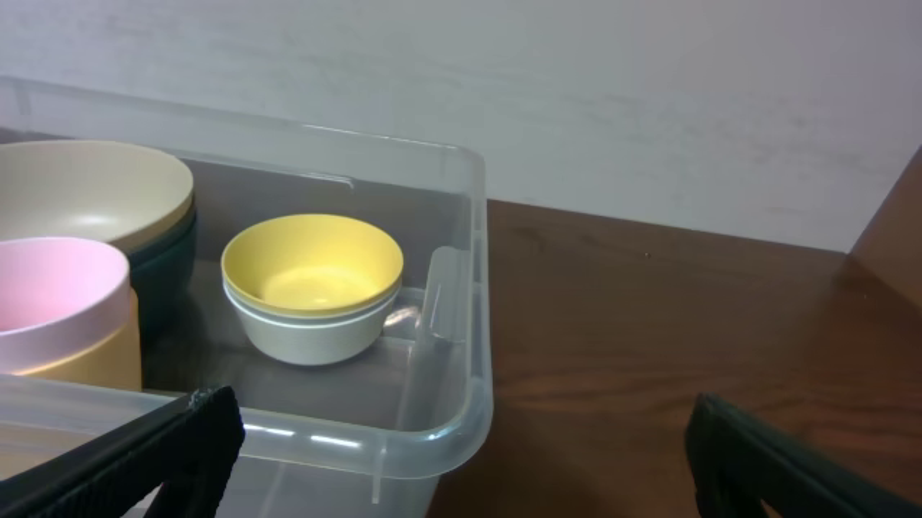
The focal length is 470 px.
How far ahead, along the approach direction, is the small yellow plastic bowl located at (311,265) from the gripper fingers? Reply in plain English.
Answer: About 24.7 centimeters along the axis.
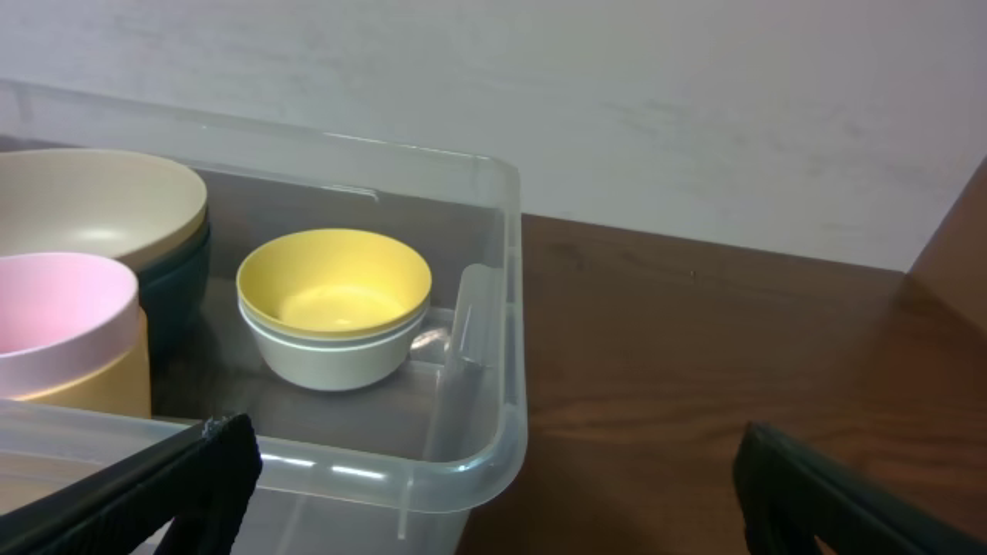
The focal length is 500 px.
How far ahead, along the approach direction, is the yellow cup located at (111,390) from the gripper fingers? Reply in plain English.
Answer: About 9.0 centimeters along the axis.
